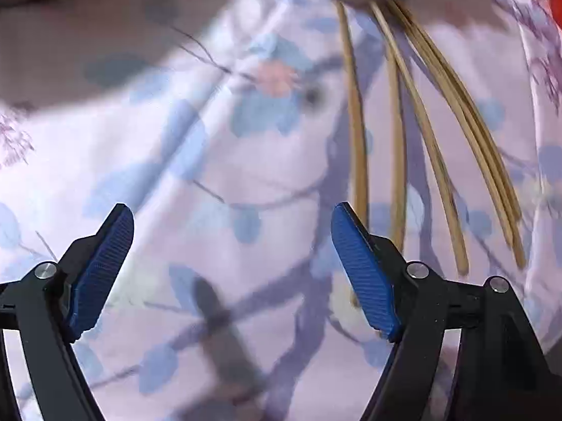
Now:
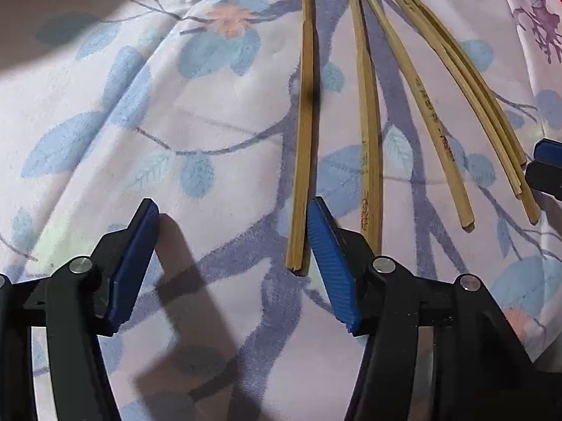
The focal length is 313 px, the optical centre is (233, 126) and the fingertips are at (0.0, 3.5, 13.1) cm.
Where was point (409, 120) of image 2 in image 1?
[424, 181]
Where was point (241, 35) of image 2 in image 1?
[286, 94]
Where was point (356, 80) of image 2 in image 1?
[387, 140]
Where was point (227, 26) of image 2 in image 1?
[274, 84]
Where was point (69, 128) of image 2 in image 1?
[128, 174]
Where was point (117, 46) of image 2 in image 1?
[170, 97]
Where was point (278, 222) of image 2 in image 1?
[312, 266]
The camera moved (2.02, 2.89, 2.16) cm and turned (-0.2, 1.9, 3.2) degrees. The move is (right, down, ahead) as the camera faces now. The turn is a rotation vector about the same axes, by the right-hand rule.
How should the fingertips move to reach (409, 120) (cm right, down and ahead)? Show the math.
Match in image 1: (424, 181)
Lens distortion: too large to triangulate
Depth ≈ 14.3 cm
Right of the camera ≈ 9.0 cm
Down from the camera ≈ -0.3 cm
Offset = (right, down, depth) − fingertips = (9.0, -0.3, 14.3) − (0.0, 3.5, 13.1) = (9.0, -3.8, 1.2) cm
Between the fingers? no
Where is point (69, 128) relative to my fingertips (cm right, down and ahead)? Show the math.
Match in image 1: (128, 174)
Lens distortion: large, but it has little effect on this depth
Corrected for the turn = (128, 174) rotated by (0.2, -1.9, -3.2) degrees = (119, 180)
Disparity in y = 180 − 128 = 52 px
Pixels from centre = 180 − 126 = 54 px
Depth = (focal length × move down − pixels from centre × move ahead) / disparity = (313 × 2.89 − 54 × 2.16) / 52 = (904.57 − 116.64) / 52 = 787.93 / 52 = 15.2 cm
Right of the camera ≈ -8.8 cm
Down from the camera ≈ 0.1 cm
Offset = (right, down, depth) − fingertips = (-8.8, 0.1, 15.2) − (0.0, 3.5, 13.1) = (-8.8, -3.4, 2.1) cm
Between the fingers? no
